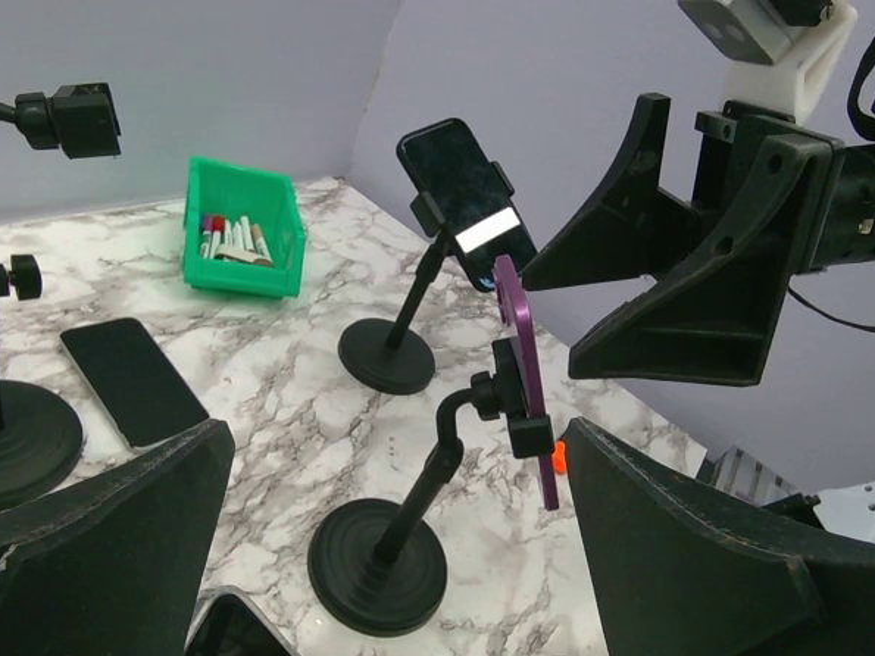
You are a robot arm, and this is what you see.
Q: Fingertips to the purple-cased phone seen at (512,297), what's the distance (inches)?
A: 5.9
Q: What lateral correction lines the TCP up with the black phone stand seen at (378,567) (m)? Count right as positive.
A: -0.028
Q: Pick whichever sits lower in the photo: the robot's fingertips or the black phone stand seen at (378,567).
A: the black phone stand seen at (378,567)
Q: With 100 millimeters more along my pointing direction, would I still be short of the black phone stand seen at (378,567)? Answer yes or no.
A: no
